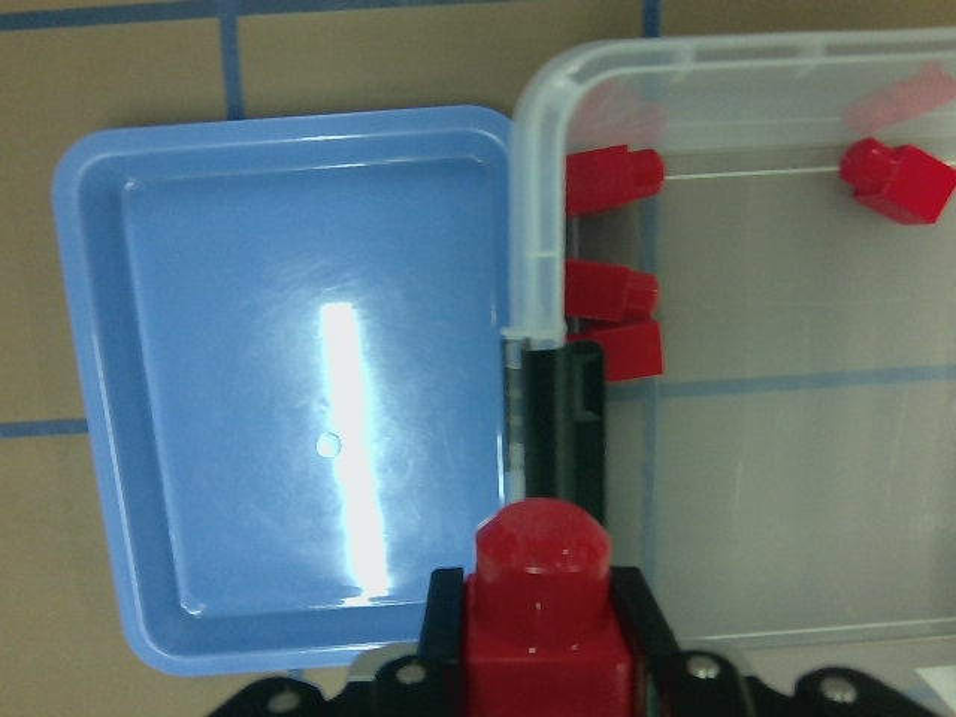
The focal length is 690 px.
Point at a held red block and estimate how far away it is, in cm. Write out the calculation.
Pixel: (541, 590)
Endpoints: (466, 607), (613, 607)
Apparent size = 613 - 466 = 147 px
Actual size: about 2.8 cm
Depth = focal length * actual size / apparent size = 690 * 2.8 / 147 = 13.1 cm
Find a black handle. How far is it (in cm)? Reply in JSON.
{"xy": [568, 433], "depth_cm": 25.7}
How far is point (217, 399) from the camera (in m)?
0.427
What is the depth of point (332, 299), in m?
0.417
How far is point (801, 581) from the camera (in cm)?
45.8
